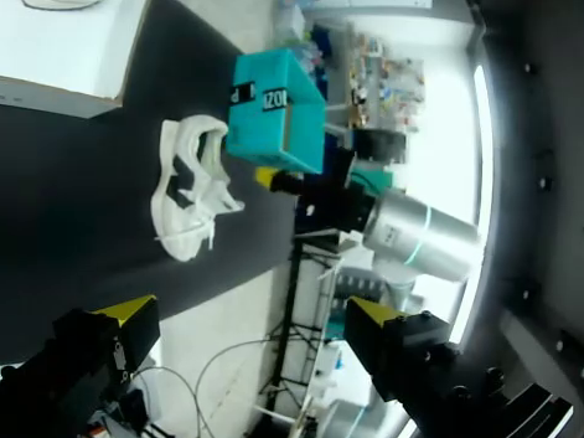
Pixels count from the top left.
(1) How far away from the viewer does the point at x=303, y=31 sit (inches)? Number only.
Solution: 98.6
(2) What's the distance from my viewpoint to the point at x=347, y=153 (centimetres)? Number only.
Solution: 35.2
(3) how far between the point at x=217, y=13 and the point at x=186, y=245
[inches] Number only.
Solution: 74.6
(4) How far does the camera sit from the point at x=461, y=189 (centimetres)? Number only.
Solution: 283.8
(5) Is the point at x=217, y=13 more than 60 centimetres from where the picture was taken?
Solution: Yep.
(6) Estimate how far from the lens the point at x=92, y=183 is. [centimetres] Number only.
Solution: 31.4
